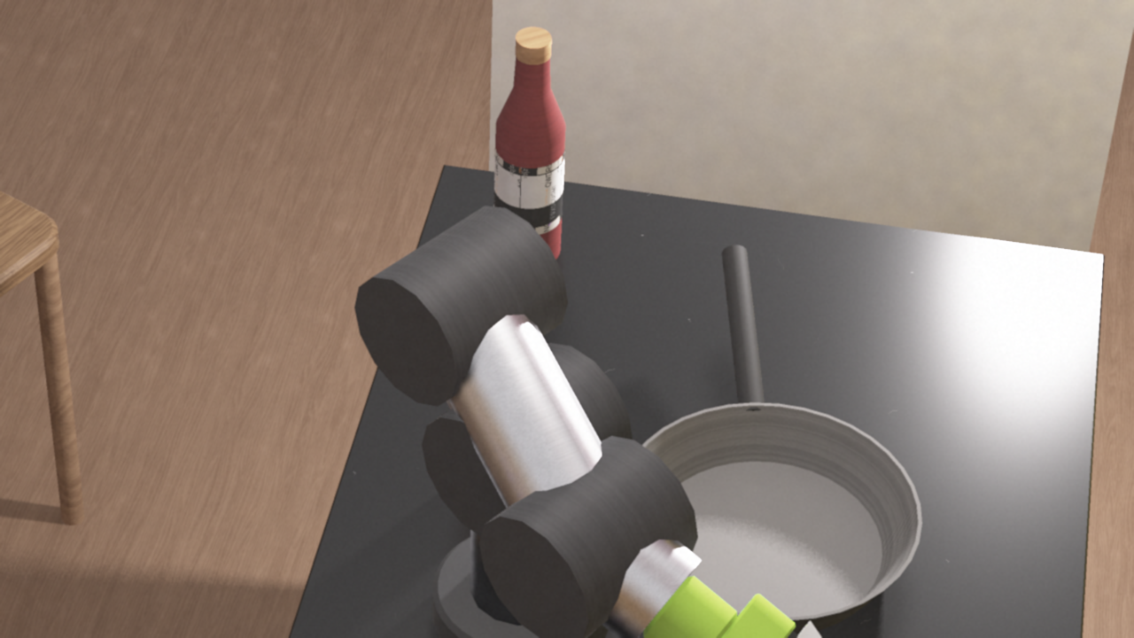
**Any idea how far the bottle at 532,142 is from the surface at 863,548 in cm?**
45 cm

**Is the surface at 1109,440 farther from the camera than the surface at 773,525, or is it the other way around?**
the surface at 1109,440

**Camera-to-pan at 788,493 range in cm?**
240 cm

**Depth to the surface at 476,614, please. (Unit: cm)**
225 cm

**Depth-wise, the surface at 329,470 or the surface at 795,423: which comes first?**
the surface at 795,423

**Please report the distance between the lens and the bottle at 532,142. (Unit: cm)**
251 cm

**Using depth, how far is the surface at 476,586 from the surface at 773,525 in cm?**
27 cm

